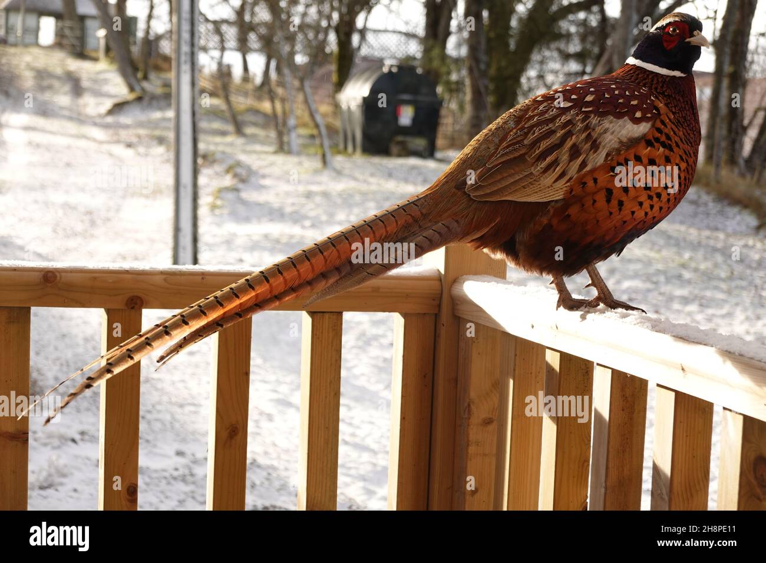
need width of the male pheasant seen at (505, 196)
About 0.20m
